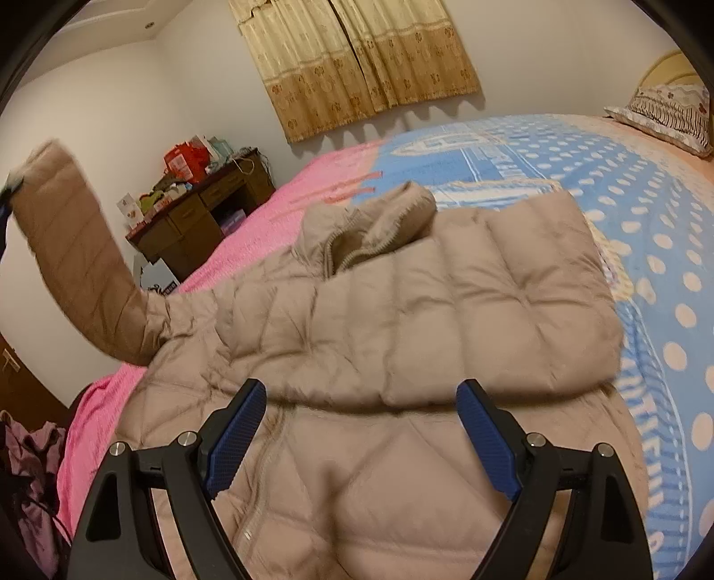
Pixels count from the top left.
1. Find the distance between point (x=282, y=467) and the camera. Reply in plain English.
From the lens, point (x=282, y=467) is about 14.0 centimetres away.
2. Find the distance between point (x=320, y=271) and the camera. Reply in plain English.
From the lens, point (x=320, y=271) is about 29.1 centimetres away.
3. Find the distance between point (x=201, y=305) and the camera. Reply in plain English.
From the lens, point (x=201, y=305) is about 33.0 centimetres away.
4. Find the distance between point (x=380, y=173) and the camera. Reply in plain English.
From the lens, point (x=380, y=173) is about 60.6 centimetres away.
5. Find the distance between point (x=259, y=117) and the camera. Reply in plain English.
From the lens, point (x=259, y=117) is about 174.7 centimetres away.
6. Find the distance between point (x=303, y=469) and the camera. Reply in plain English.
From the lens, point (x=303, y=469) is about 13.7 centimetres away.
